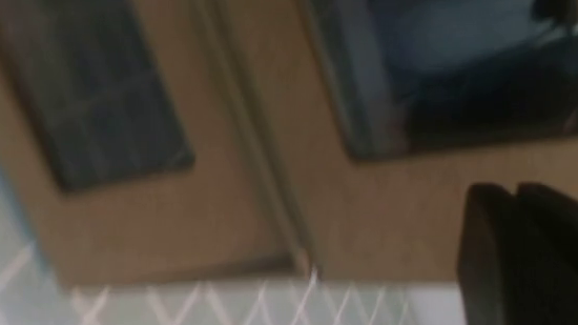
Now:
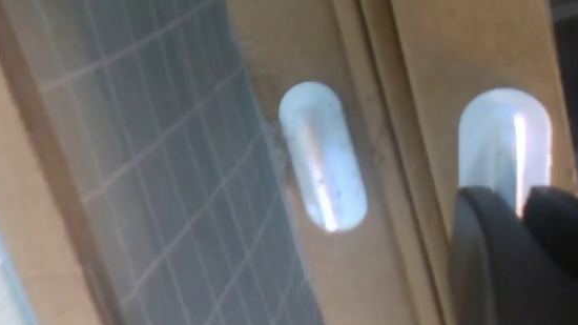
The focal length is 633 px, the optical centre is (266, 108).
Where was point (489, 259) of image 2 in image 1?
on the gripper
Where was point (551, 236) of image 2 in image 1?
on the gripper
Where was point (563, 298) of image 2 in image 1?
on the gripper
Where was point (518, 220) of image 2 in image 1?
on the gripper
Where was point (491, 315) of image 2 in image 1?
on the gripper
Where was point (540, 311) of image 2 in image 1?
on the gripper
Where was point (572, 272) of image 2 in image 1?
on the gripper
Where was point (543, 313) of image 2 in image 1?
on the gripper
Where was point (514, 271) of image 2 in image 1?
on the gripper
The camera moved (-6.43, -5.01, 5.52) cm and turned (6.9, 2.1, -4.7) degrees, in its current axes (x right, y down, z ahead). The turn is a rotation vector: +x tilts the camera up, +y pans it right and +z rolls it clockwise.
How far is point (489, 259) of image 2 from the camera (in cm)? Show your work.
In image 1: it moves with the camera, so can't triangulate
Depth by eye: about 8.4 cm
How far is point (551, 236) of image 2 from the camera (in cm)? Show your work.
In image 1: it moves with the camera, so can't triangulate
Depth by eye: about 9.8 cm
